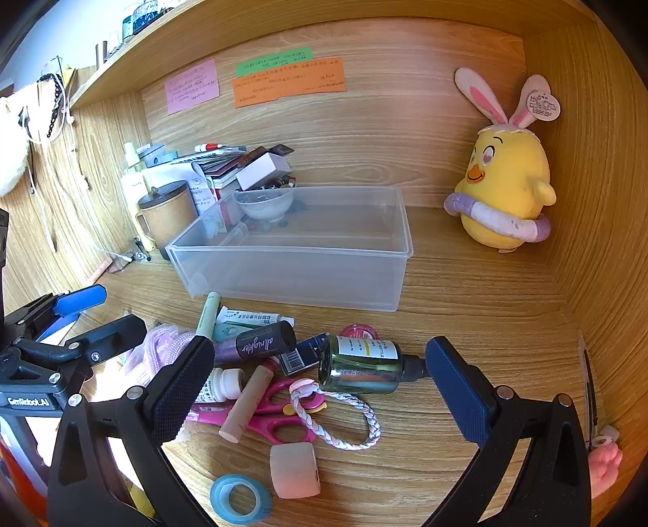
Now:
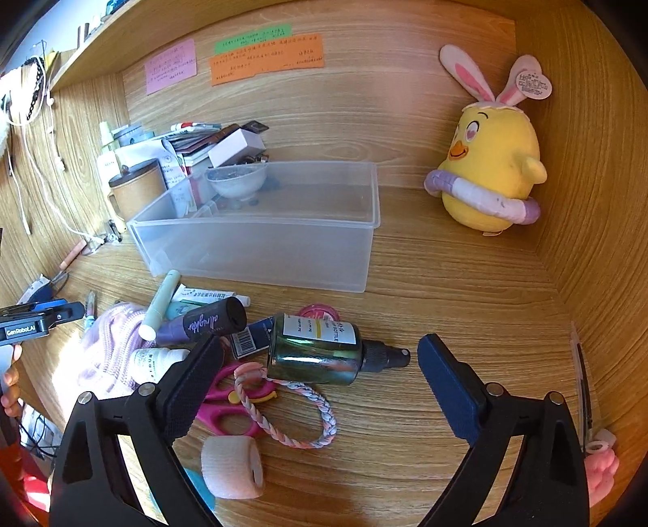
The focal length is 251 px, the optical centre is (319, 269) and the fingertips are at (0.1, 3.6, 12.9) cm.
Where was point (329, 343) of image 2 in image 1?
[376, 359]
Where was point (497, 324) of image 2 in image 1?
[513, 335]
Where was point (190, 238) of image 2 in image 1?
[227, 262]
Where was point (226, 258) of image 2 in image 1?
[264, 282]
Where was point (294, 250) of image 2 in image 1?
[335, 276]
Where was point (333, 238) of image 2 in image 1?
[371, 266]
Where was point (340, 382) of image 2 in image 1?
[383, 391]
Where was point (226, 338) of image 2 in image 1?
[276, 357]
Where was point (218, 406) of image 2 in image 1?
[274, 418]
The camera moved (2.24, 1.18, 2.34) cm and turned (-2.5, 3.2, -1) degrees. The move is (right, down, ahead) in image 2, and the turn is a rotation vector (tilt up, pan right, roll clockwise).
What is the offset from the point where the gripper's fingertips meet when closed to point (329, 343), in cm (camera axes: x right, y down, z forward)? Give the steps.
In image 1: (376, 359)
Lens distortion: too large to triangulate
Depth by eye ≈ 13.7 cm
Right of the camera ≈ 0.6 cm
Down from the camera ≈ 4.2 cm
Offset = (right, down, depth) - fingertips = (0.6, 4.2, 13.7) - (0.1, 3.6, 12.9) = (0.5, 0.6, 0.8) cm
Would closing now pinch that exact spot? maybe
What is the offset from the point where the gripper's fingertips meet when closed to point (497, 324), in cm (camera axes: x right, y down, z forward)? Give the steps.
In image 1: (513, 335)
Lens distortion: too large to triangulate
Depth by eye ≈ 17.6 cm
Right of the camera ≈ 15.7 cm
Down from the camera ≈ 4.9 cm
Offset = (right, down, depth) - fingertips = (15.7, 4.9, 17.6) - (0.1, 3.6, 12.9) = (15.6, 1.3, 4.7) cm
Would closing now pinch that exact spot? no
